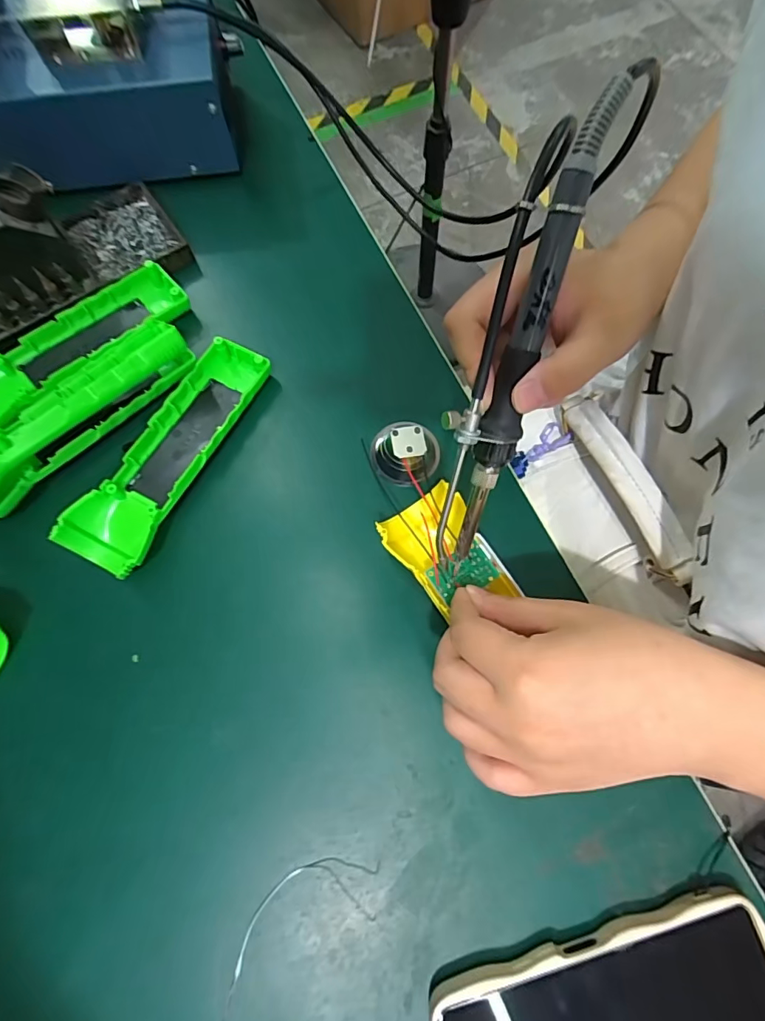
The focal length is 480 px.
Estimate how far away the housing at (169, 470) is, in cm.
30.2
